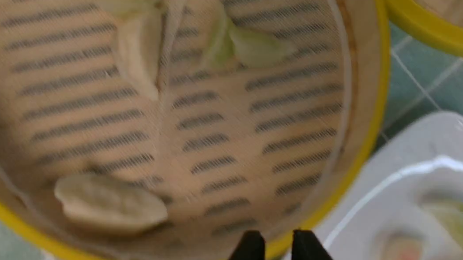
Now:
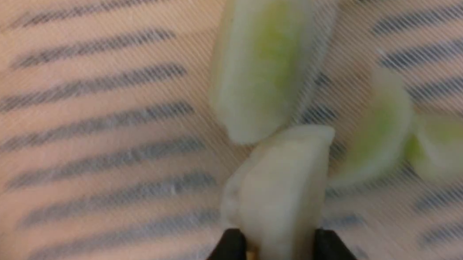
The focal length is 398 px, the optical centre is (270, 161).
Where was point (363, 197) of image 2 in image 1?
[217, 81]
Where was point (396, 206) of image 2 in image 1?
[236, 87]
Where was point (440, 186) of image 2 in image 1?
[261, 76]
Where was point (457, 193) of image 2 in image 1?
[271, 81]
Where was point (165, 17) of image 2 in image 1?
out of view
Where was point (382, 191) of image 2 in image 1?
[227, 78]
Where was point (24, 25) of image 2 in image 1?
out of view
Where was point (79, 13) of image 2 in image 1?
out of view
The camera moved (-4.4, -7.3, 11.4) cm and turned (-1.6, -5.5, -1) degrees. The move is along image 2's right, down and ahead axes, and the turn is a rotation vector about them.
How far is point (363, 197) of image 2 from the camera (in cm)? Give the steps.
In image 1: (217, 81)
Lens distortion: small
Without the rotation = (217, 81) rotated by (1.6, 5.5, 1) degrees = (257, 69)
Disparity in y = 69 - 197 = -128 px
Pixels from centre = 69 - 161 = -92 px
Depth = (focal length * move down - pixels from centre * move ahead) / disparity = (398 * (-7.3) - (-92) * 11.4) / (-128) = (-2905.4 - (-1048.8)) / (-128) = -1856.6 / (-128) = 14.5 cm
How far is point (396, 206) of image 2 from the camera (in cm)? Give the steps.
In image 1: (236, 87)
Lens distortion: small
Without the rotation = (236, 87) rotated by (1.6, 5.5, 1) degrees = (276, 75)
Disparity in y = 75 - 206 = -131 px
Pixels from centre = 75 - 161 = -86 px
Depth = (focal length * move down - pixels from centre * move ahead) / disparity = (398 * (-7.3) - (-86) * 11.4) / (-131) = (-2905.4 - (-980.4)) / (-131) = -1925 / (-131) = 14.7 cm
